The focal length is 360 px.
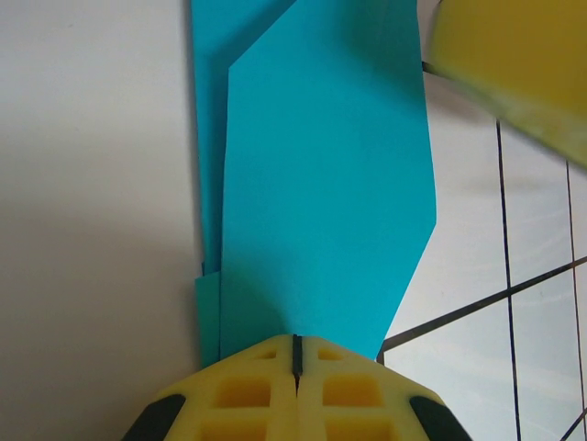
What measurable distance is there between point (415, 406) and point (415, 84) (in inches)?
4.47

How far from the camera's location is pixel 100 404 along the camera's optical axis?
0.232 ft

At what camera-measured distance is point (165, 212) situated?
0.261 ft

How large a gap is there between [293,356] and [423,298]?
0.075 metres

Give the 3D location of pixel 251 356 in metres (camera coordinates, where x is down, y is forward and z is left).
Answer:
(0.029, 0.079, 0.009)

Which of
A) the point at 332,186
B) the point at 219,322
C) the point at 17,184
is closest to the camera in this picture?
the point at 17,184

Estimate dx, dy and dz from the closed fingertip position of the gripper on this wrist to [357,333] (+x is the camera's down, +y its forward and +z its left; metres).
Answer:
(0.000, 0.019, -0.019)

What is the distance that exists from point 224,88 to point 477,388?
0.161m

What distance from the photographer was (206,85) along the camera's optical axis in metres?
0.085

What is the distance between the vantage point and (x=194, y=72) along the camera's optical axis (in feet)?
0.275

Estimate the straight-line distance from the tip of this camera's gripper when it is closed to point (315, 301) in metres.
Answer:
0.015

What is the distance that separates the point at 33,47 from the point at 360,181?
3.40 inches

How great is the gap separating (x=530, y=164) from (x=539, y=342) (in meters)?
0.100

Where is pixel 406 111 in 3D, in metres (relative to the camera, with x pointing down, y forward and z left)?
(-0.040, 0.131, -0.042)

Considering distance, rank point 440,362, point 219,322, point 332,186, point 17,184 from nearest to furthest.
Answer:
1. point 17,184
2. point 219,322
3. point 332,186
4. point 440,362

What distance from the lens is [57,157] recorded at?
67mm

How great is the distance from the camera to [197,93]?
84 millimetres

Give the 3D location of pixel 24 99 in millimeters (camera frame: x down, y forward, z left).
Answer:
(-22, 65, 48)

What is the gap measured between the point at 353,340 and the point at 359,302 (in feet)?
0.038

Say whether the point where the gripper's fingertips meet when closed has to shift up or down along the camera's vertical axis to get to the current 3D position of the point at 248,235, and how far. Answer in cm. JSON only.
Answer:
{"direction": "up", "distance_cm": 3.1}

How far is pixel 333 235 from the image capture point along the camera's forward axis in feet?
0.349

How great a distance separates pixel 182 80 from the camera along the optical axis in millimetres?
83

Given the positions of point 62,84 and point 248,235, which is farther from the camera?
point 248,235

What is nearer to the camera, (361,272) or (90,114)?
(90,114)

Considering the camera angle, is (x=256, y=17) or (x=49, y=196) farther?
(x=256, y=17)

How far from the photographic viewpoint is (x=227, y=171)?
8.7cm

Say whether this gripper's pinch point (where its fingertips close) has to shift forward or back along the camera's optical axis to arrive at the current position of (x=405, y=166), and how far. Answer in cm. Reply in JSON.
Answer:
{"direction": "forward", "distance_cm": 3.6}
